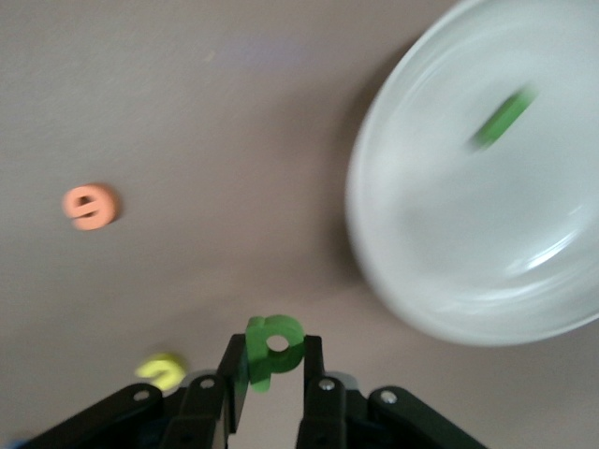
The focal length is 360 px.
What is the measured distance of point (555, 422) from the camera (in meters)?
0.283

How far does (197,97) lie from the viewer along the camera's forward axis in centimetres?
19.3

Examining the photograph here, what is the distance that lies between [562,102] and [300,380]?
0.239 m

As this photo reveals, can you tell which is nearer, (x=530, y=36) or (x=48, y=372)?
(x=530, y=36)

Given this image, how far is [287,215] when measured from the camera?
0.217 meters

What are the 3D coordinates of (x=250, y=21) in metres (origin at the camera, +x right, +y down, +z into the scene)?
(-0.026, -0.103, 0.181)

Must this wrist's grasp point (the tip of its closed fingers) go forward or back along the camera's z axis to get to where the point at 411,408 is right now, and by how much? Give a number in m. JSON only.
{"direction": "back", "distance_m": 0.060}

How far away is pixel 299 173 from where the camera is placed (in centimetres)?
20.8

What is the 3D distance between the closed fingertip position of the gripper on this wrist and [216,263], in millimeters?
85

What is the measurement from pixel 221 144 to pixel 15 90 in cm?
11.0

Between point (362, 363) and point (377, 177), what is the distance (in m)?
0.140

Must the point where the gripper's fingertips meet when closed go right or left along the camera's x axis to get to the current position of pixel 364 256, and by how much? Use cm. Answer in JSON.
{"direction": "right", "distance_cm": 4.5}

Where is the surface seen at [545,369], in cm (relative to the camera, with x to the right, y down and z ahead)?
(17.9, 10.6, 26.4)

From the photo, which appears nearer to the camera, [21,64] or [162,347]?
[21,64]

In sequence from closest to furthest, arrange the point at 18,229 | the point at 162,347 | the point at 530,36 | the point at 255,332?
the point at 255,332 → the point at 530,36 → the point at 18,229 → the point at 162,347

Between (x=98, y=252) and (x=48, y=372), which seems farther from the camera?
(x=48, y=372)

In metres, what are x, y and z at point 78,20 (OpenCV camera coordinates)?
(-0.112, -0.103, 0.179)

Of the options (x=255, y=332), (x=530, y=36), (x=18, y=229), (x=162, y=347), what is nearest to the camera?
(x=255, y=332)

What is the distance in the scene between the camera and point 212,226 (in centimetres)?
21.9

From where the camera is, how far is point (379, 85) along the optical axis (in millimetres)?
193

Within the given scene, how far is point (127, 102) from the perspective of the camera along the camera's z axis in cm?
19.3

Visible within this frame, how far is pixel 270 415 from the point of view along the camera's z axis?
0.274m

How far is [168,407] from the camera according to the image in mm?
112

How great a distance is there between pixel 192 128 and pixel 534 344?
10.69 inches

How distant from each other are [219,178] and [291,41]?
0.271 ft

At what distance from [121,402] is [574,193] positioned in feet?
0.817

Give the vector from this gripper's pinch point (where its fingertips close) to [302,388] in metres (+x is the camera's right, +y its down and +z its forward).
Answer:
(0.011, 0.060, 0.102)
